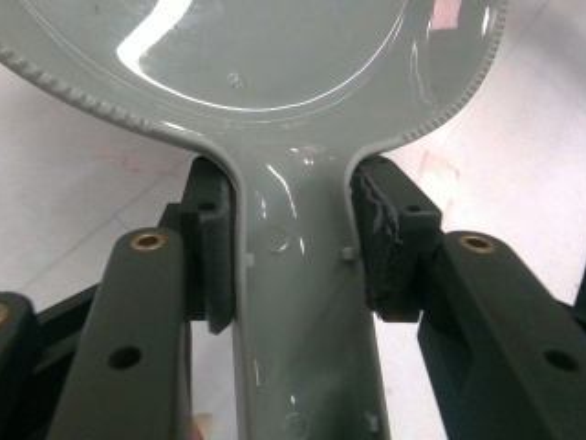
How far is the spot at (464, 329) to the spot at (398, 275) in inches? Reply in plain English. -> I get 0.7 in.
For this image, determine the depth of the spot at (292, 154). Give it in inches. Reply in plain English. -> Somewhere near 3.8 in.
From the camera, how far is the spot at (464, 329) in inches? Reply in plain English. -> Close to 2.6 in.
Depth of the spot at (506, 303) from the viewer in inches? Reply in plain English. -> Estimated at 2.5 in.
Range to the spot at (266, 46) in inches? Reply in plain English. -> Roughly 4.5 in from the viewpoint.
Find the distance between the spot at (279, 248) and the camera. Give it in inches. Reply in plain English. -> I'd estimate 3.4 in.
